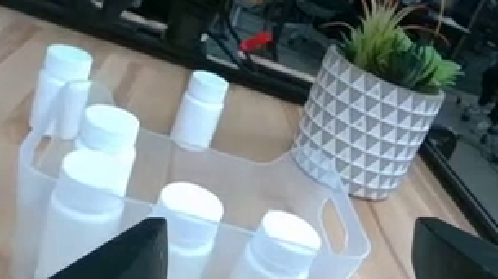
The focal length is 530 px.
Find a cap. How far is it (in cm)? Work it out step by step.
Pixel: (110, 131)
Edges: (81, 124), (136, 133)
Apparent span = sqrt((136 - 81)^2 + (133 - 124)^2) = 56 px
True span: about 2.9 cm
Distance = focal length * true span / apparent span = 530 * 2.9 / 56 = 27.4 cm
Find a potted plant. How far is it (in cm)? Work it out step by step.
Pixel: (384, 75)
Edges: (322, 67), (430, 125)
Apparent span = sqrt((430 - 322)^2 + (125 - 67)^2) = 123 px
True span: about 12.3 cm
Distance = focal length * true span / apparent span = 530 * 12.3 / 123 = 53.0 cm
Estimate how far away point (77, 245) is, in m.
0.274
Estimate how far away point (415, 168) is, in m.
0.702
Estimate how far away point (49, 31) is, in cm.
66.8
